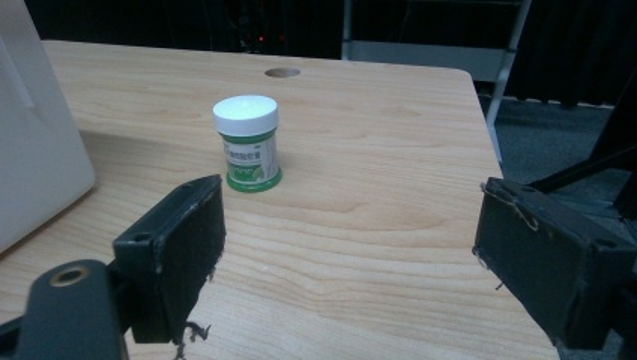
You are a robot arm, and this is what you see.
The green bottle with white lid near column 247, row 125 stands fifty-six millimetres high.
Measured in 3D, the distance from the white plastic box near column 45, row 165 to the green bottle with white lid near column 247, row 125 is one hundred fifteen millimetres.
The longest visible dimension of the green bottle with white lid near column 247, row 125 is sixty-two millimetres.
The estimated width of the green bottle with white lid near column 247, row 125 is thirty-two millimetres.
